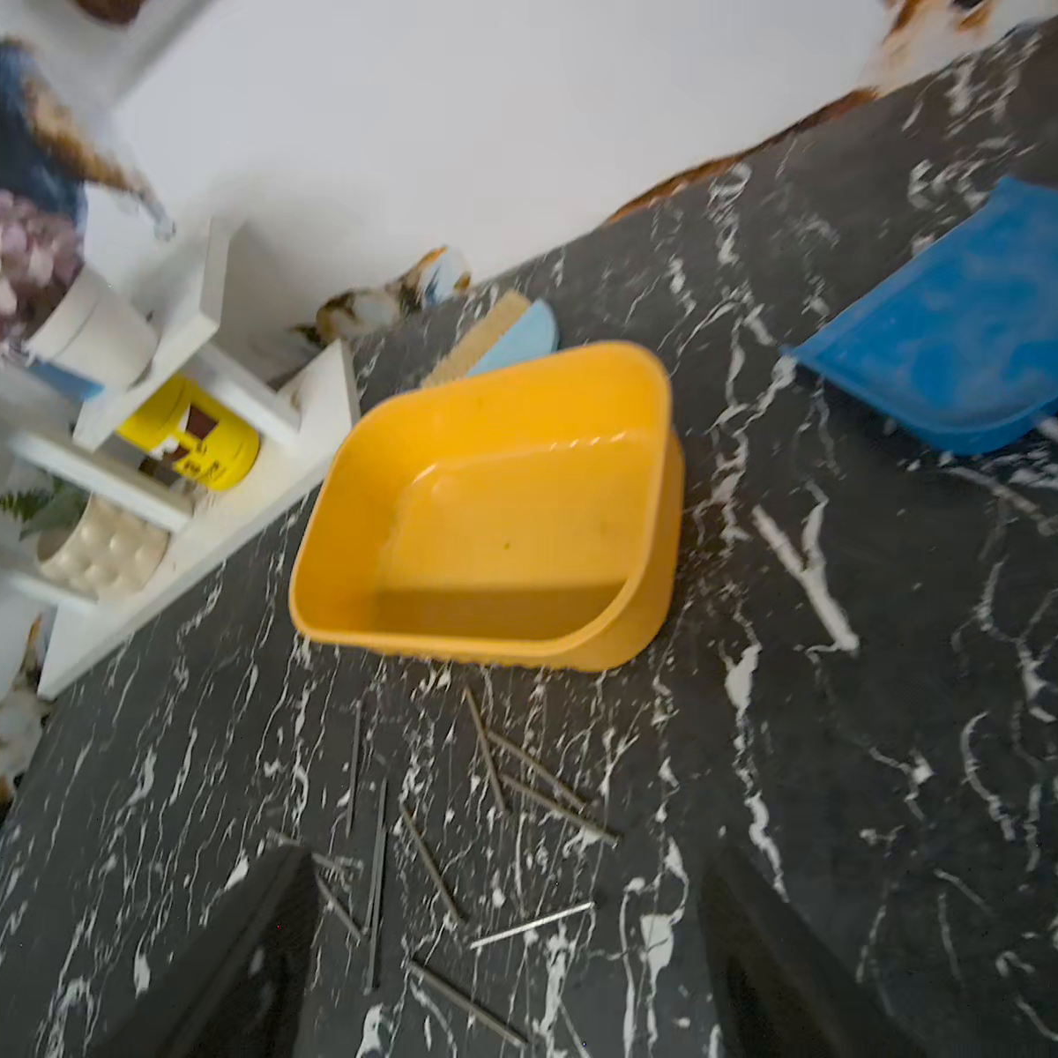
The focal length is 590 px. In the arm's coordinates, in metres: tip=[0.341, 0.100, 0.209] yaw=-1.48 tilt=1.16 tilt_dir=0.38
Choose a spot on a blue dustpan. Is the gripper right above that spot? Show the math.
Blue dustpan: pixel (1020, 321)
Going straight down, the gripper lands at: (781, 942)
Gap right in the image: about 0.160 m
Gap up in the image: about 0.218 m
Image right, in the arm's axes = (cos(yaw), sin(yaw)) = (cos(-1.48), sin(-1.48)) = (0.091, -0.996)
Image up, in the arm's axes = (-sin(yaw), cos(yaw)) = (0.996, 0.091)
Move = gap right * image right + gap up * image up = 0.160 * (0.091, -0.996) + 0.218 * (0.996, 0.091) = (0.232, -0.140) m
Goal = tip + move = (0.341, 0.100) + (0.232, -0.140) = (0.573, -0.040) m
Distance to move = sqrt(0.232^2 + (-0.140)^2) = 0.271 m
Lined up (within 0.02 m)? 0.271 >= 0.02, so no
